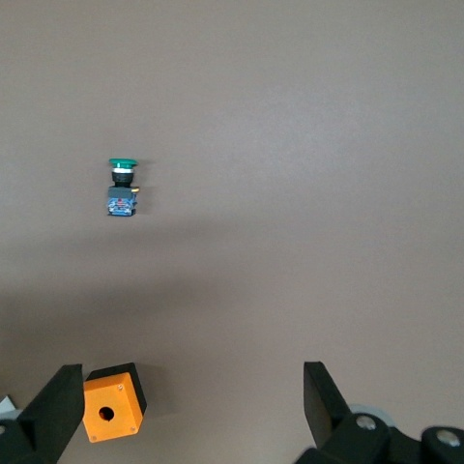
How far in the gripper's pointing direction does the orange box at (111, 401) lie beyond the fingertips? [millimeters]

334 millimeters

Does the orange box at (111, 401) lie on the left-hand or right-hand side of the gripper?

Left

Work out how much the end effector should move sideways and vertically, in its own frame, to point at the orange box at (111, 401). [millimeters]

Left: 136 millimeters; down: 215 millimeters

